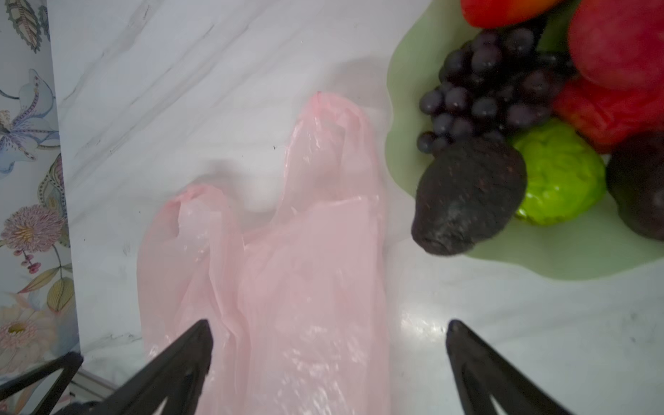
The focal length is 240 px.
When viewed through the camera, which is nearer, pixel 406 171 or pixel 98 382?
pixel 406 171

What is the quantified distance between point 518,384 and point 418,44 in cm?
20.6

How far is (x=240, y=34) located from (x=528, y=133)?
1.083 ft

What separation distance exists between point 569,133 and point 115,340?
2.321 ft

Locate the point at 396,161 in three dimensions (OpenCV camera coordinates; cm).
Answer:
(5.4, -3.8, 20.6)

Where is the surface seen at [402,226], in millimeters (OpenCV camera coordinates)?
(76, 19, 264)

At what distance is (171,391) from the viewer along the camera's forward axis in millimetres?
75

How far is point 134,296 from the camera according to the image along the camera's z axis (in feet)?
1.404

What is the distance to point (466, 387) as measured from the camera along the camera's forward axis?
0.283ft

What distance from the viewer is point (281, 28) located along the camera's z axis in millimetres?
281

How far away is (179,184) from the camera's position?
36.3 centimetres

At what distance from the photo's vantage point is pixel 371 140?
26.3 cm

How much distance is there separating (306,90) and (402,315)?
0.877 feet

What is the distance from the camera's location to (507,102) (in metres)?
0.165

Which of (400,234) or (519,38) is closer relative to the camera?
(519,38)

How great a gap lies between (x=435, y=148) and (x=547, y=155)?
6.8 centimetres

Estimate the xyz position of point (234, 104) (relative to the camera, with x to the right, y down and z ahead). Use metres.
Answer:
(-0.131, -0.129, 0.314)

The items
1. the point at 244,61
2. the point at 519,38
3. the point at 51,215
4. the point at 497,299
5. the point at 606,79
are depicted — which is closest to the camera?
the point at 606,79

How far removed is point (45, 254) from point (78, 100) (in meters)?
0.313

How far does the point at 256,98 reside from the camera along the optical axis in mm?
303

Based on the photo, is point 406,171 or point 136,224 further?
point 136,224

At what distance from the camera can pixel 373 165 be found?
0.265m

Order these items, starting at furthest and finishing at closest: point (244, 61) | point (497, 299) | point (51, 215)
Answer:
point (51, 215)
point (244, 61)
point (497, 299)
